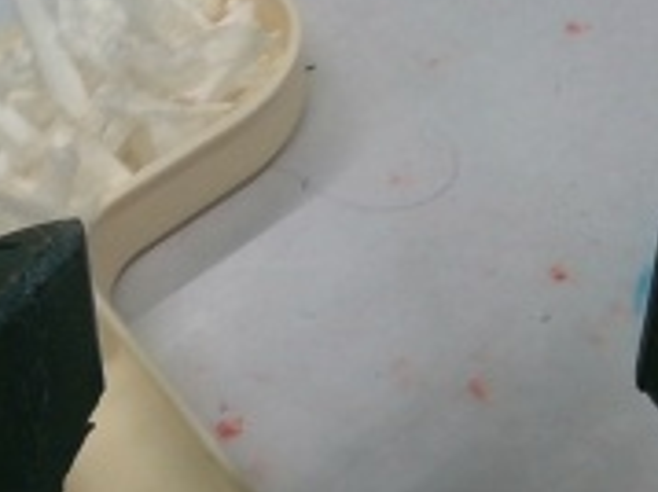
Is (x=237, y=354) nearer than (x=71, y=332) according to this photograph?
No

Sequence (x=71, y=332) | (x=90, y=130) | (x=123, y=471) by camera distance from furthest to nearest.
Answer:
(x=90, y=130) → (x=123, y=471) → (x=71, y=332)

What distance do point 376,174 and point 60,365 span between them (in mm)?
97

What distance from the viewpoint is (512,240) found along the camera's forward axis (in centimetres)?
15.9

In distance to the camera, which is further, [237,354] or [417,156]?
[417,156]

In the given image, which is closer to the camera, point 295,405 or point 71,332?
point 71,332

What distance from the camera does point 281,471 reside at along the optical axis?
0.137 m

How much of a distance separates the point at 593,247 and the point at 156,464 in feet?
0.303

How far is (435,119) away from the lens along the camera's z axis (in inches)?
7.23

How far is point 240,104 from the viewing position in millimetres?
168

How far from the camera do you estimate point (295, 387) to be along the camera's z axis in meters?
0.147

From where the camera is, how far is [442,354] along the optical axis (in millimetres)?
146

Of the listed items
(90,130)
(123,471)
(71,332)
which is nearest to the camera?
(71,332)

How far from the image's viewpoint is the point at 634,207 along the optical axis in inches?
6.28

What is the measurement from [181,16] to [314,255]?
0.065m

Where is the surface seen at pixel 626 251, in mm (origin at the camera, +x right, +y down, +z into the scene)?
(57, 1, 154)

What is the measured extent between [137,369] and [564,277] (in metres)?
0.084

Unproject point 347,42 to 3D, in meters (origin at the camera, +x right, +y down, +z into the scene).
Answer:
(0.005, -0.051, 0.205)

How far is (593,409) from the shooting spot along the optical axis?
13.5cm

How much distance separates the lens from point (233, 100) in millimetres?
171

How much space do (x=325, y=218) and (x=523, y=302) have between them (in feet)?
0.150

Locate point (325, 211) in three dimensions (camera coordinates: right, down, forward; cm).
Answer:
(-0.1, -0.7, 17.2)
